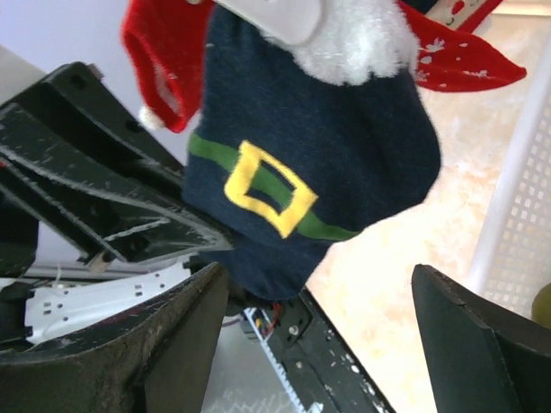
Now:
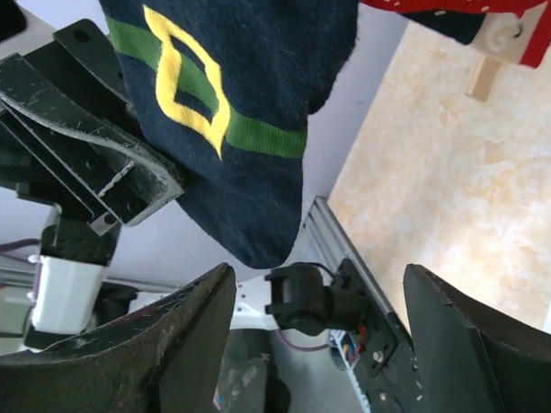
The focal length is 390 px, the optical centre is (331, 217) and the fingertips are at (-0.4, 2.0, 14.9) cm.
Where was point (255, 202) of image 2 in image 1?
[283, 251]
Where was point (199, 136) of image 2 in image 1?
[263, 219]
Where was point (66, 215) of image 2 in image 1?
out of view
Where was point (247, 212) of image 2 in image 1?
[269, 256]
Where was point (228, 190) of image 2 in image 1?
[261, 243]
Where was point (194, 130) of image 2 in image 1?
[258, 214]
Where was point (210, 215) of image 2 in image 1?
[226, 256]
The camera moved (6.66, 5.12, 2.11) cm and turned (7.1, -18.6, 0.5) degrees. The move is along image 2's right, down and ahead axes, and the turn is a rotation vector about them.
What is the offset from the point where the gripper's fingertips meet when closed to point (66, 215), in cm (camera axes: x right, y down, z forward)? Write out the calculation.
Match in image 1: out of view, so can't triangulate
Estimated depth: about 30.2 cm
Right of the camera: about -20.9 cm
Down from the camera: about -0.1 cm
Offset = (right, down, depth) - fingertips = (-20.9, -0.1, 30.2) - (-0.4, 2.0, 14.9) = (-20.5, -2.1, 15.3) cm
If I closed now, would that point be between the fingertips? no
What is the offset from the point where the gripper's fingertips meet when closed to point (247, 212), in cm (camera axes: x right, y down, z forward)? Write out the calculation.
Match in image 1: (269, 256)
Lens distortion: small
With the camera's turn undone = (269, 256) rotated by (-7.1, 18.6, -0.5) degrees = (398, 306)
Disparity in x = 398 - 247 = 151 px
Pixels from centre = 398 - 331 = 67 px
Depth = (focal length * move right - pixels from centre * move ahead) / disparity = (390 * 6.66 - 67 * 2.11) / 151 = (2597.4 - 141.37) / 151 = 2456.03 / 151 = 16.3 cm
Right of the camera = (x - centre x) * depth / focal length = (247 - 331) * 16.3 / 390 = -3.5 cm
Down from the camera = (y - centre y) * depth / focal length = (212 - 217) * 16.3 / 390 = -0.2 cm
Offset = (right, down, depth) - fingertips = (-3.5, -0.2, 16.3) - (-0.4, 2.0, 14.9) = (-3.1, -2.2, 1.4) cm
If I closed now, would that point be between the fingertips? no
